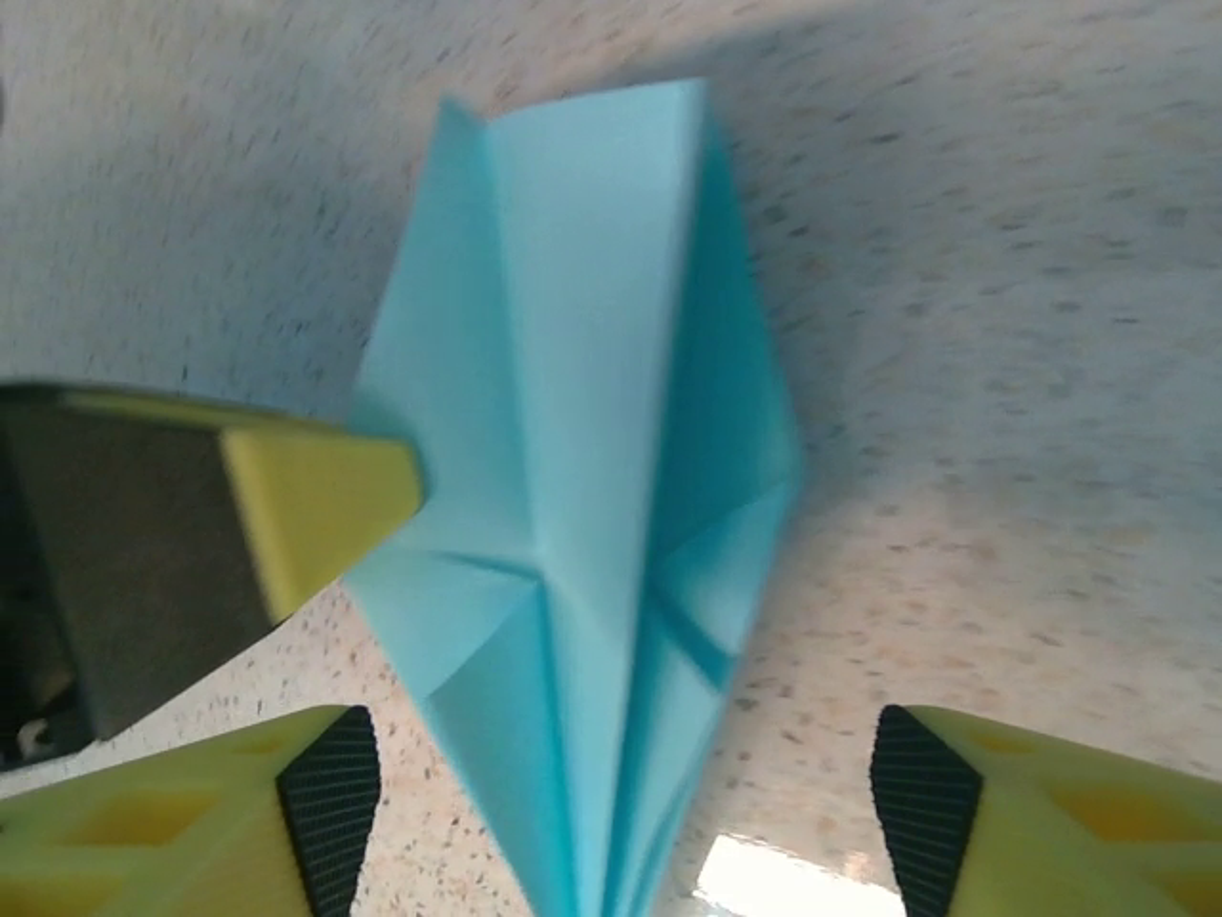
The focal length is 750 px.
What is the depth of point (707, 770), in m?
0.17
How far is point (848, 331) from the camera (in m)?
0.17
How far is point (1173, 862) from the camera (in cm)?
5.6
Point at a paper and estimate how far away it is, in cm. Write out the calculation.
Position in the image: (569, 362)
Edge pixels: (427, 492), (790, 505)
Apparent size = √((790 - 427)² + (505 - 492)²) = 363 px
Real size ≈ 7.9 cm
Depth = focal length × real size / apparent size = 750 × 7.9 / 363 = 16.3 cm
